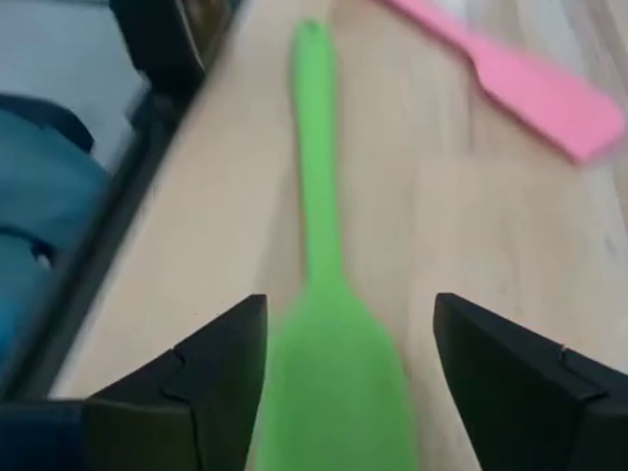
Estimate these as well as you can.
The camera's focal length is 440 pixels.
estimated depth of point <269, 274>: 13.8 cm.
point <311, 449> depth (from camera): 10.8 cm.
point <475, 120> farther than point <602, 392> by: 11.7 cm.
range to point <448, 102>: 18.4 cm.
